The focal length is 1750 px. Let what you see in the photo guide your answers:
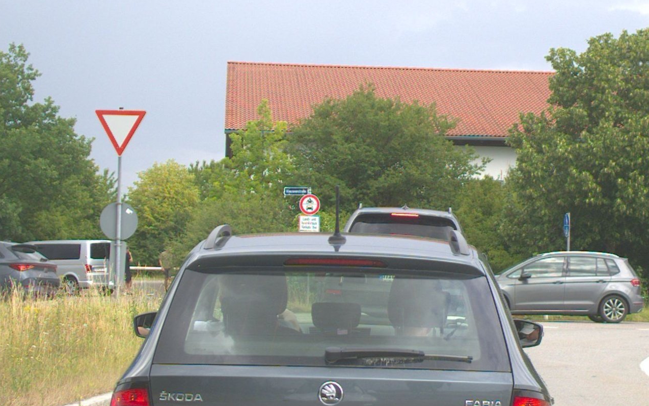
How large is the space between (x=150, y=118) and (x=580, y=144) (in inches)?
949

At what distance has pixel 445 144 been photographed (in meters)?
57.2

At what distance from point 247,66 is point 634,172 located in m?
31.6

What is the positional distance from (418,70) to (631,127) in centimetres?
3073

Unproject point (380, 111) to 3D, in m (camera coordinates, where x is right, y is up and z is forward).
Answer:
(1.84, 2.96, 56.86)

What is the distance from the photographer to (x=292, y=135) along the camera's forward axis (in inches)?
2449

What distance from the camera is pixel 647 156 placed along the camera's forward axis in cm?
4889

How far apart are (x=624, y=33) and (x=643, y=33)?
563 millimetres

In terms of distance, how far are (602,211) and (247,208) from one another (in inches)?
479

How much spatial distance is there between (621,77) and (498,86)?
2540cm

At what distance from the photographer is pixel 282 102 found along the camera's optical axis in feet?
202

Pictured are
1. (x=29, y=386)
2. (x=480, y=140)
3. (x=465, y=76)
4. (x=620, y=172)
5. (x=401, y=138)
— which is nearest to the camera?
(x=29, y=386)

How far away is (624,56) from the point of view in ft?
168

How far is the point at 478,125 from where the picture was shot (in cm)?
6774

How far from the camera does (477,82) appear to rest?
251 ft

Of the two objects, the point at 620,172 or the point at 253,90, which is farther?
the point at 253,90

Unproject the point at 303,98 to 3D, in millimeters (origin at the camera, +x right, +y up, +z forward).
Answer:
(-874, 4268, 71579)

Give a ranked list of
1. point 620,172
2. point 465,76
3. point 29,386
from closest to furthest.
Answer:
point 29,386 < point 620,172 < point 465,76

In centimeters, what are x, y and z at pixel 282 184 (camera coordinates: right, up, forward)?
(-148, 63, 6145)

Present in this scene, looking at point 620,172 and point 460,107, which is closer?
point 620,172

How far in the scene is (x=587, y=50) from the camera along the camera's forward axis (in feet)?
169

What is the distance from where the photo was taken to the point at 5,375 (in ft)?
46.8

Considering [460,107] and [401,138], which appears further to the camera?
[460,107]
